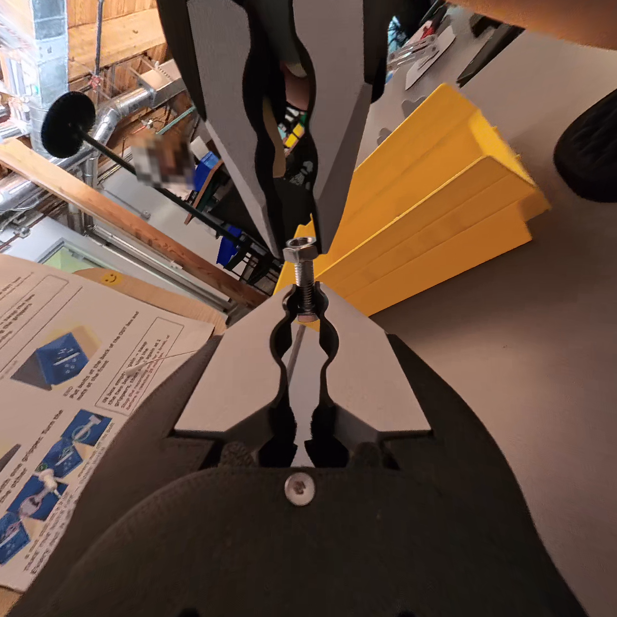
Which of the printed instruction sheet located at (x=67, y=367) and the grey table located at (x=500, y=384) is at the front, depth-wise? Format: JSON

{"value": "grey table"}

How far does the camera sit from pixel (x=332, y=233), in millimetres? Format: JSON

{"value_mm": 117}

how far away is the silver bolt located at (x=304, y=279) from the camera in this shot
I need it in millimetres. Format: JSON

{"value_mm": 130}

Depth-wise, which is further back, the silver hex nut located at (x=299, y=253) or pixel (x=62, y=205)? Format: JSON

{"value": "pixel (x=62, y=205)"}

